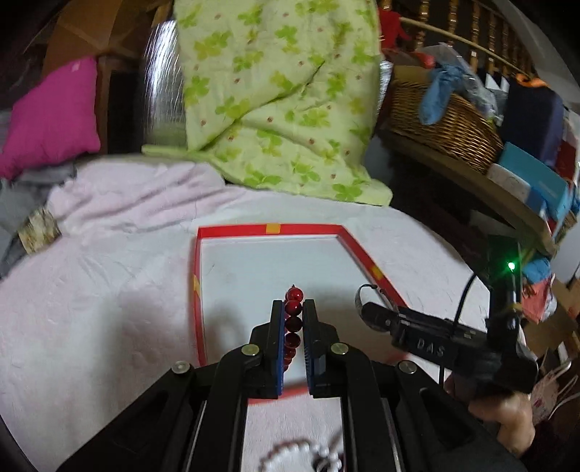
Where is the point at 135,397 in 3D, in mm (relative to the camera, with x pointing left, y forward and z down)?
(149, 140, 142)

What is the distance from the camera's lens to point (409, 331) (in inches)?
5.22

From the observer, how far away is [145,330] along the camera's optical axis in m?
0.20

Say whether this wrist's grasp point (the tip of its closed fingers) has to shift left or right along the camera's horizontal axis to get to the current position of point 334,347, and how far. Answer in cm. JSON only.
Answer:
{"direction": "right", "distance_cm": 1.7}

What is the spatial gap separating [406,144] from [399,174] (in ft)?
1.05

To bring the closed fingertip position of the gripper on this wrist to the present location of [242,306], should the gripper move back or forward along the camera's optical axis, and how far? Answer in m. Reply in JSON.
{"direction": "forward", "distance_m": 0.129}

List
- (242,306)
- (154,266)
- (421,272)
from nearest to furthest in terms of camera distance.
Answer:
(242,306)
(154,266)
(421,272)

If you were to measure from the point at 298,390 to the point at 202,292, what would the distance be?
165 mm

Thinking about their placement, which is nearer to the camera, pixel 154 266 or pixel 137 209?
pixel 154 266

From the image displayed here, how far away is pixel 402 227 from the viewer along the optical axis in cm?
57.7

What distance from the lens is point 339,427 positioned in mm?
162

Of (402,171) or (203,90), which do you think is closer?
(203,90)

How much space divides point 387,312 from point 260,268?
0.629 ft

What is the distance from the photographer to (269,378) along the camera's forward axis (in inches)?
2.67

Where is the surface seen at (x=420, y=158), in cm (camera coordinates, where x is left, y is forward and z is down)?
(-48.3, 67.1, -33.8)

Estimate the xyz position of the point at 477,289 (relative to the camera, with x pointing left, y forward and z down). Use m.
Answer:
(-0.472, 0.408, 0.101)

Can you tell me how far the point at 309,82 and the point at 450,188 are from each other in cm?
77.1

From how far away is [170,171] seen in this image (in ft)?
1.31

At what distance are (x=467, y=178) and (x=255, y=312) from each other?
692mm

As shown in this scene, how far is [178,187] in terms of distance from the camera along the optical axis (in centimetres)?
39.1

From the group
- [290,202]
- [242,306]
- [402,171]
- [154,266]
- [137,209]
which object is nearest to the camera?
[242,306]

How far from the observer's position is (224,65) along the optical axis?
0.55 meters

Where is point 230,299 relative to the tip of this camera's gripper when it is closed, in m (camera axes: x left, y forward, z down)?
(0.074, 0.133, 0.026)

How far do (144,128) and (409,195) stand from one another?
1290 millimetres

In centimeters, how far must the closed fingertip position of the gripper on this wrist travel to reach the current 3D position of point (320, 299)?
16.8

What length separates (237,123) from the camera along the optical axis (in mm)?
668
